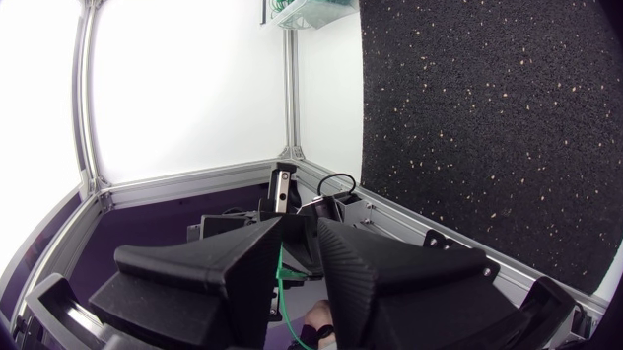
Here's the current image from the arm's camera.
Seen from the camera, the point at (272, 179) lies at a depth of 21.9 centimeters.
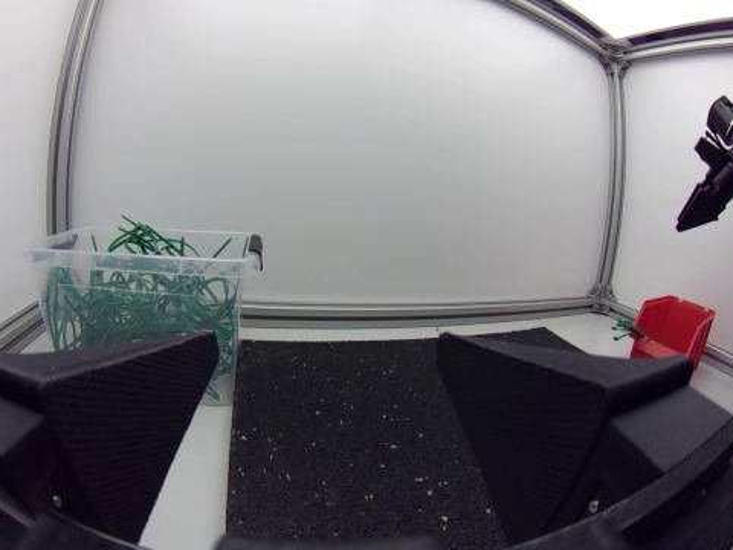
Seen from the camera, the point at (388, 358) lies at a depth of 50.5 centimeters.
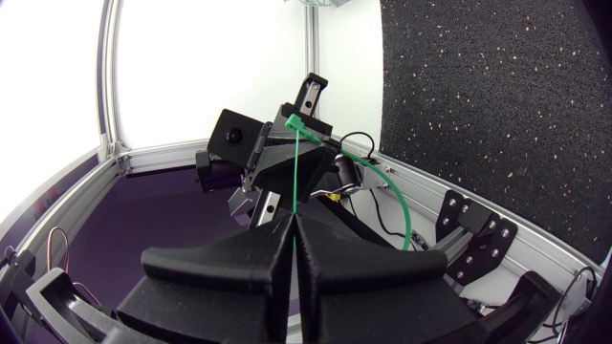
Seen from the camera, the point at (193, 210) lies at a depth of 228.3 centimeters.
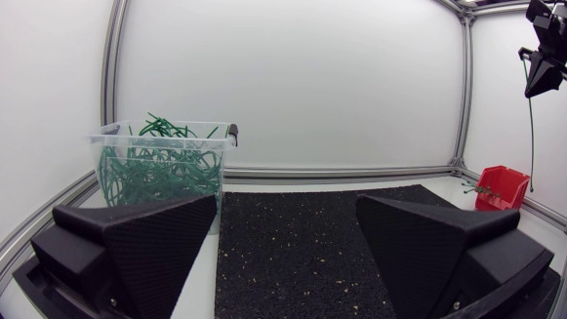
Seen from the camera, the point at (325, 143) lies at a depth of 67.1 centimeters.
